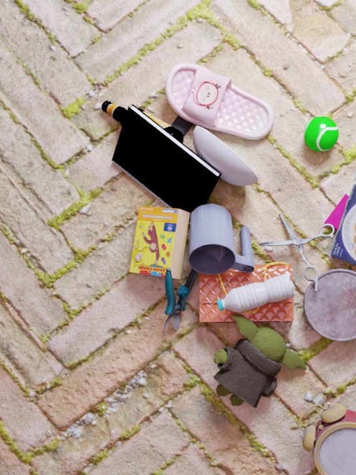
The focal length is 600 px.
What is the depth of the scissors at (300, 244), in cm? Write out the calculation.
Edge pixels: (279, 214), (335, 231)
True span parallel to the image plane ≈ 10.9 cm
Span in pixels = sqrt((335 - 279)^2 + (231 - 214)^2) = 59 px
Distance = focal length * true span / span in pixels = 600 * 10.9 / 59 = 110.8 cm
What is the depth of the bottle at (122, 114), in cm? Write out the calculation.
Edge pixels: (101, 106), (184, 133)
True span parallel to the image plane ≈ 16.7 cm
Span in pixels = sqrt((184 - 101)^2 + (133 - 106)^2) = 87 px
Distance = focal length * true span / span in pixels = 600 * 16.7 / 87 = 115.2 cm
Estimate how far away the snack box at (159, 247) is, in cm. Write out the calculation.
Edge pixels: (164, 207), (154, 276)
True span parallel to the image plane ≈ 13.0 cm
Span in pixels = sqrt((164 - 154)^2 + (276 - 207)^2) = 70 px
Distance = focal length * true span / span in pixels = 600 * 13.0 / 70 = 111.4 cm
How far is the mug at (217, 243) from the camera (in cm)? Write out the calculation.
Edge pixels: (213, 203), (213, 274)
True span parallel to the image plane ≈ 13.0 cm
Span in pixels = 274 - 203 = 71 px
Distance = focal length * true span / span in pixels = 600 * 13.0 / 71 = 109.9 cm
